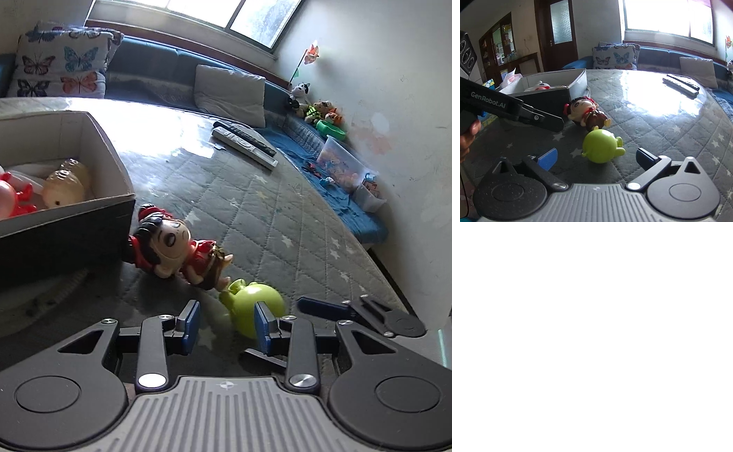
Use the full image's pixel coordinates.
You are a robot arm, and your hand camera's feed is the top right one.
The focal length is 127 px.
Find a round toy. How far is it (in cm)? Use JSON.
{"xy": [600, 146], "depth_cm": 16.0}
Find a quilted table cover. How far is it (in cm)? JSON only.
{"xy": [656, 129], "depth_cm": 23.6}
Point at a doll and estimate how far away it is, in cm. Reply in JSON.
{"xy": [588, 112], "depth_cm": 22.6}
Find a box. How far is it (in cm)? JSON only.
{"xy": [555, 92], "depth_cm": 25.8}
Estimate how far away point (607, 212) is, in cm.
3.9
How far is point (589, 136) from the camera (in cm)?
17.1
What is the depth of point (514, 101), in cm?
9.3
